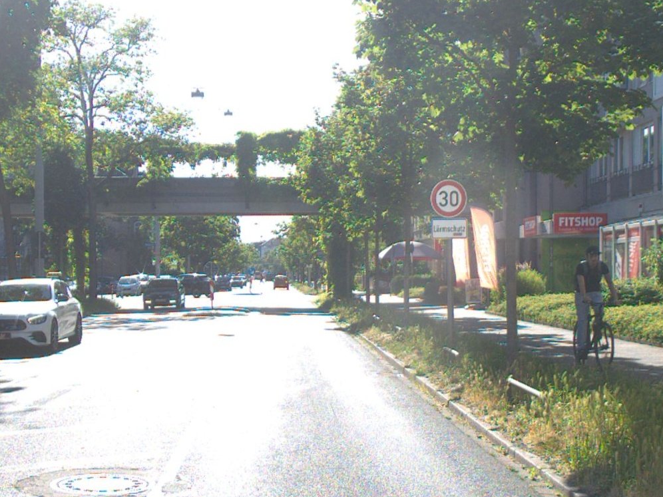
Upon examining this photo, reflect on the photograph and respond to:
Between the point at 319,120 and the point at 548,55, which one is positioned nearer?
the point at 548,55

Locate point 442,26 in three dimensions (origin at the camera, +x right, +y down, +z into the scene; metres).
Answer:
(1.33, -2.53, 13.01)

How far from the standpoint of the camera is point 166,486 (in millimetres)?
7998

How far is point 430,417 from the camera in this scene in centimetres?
1259

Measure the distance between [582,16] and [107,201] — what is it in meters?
45.5

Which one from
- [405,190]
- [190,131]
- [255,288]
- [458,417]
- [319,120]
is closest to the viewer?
[458,417]

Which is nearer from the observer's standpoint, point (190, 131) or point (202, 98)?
point (202, 98)

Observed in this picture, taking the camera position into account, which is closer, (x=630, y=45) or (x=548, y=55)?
(x=630, y=45)

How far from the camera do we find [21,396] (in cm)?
1384

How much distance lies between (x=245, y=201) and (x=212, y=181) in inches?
79.6

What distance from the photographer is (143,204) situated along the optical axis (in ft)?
181

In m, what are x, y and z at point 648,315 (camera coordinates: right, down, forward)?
(6.48, 1.31, 22.16)

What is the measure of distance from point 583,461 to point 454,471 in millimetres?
1052

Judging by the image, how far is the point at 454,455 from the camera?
9841 millimetres

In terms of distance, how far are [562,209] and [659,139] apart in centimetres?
853

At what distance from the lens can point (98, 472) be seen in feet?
27.6

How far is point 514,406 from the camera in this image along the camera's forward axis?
12.0 m

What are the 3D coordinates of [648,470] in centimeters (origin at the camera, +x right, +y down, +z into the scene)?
(219, 146, 747)

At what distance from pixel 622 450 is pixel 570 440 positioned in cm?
89

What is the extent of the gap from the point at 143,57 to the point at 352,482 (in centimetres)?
4528

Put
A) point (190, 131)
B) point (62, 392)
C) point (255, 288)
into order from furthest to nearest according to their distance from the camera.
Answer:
point (255, 288), point (190, 131), point (62, 392)

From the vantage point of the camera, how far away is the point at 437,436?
11.0 m

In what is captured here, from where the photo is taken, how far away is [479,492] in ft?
26.8
